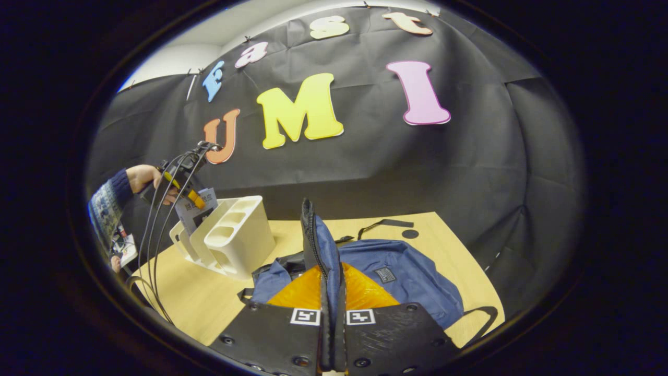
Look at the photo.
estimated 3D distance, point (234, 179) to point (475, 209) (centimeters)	107.7
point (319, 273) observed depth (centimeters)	12.4
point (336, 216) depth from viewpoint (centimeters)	68.2
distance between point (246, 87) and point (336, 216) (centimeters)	87.3
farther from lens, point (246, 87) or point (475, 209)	point (246, 87)
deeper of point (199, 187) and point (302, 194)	point (199, 187)
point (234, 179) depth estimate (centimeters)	76.7
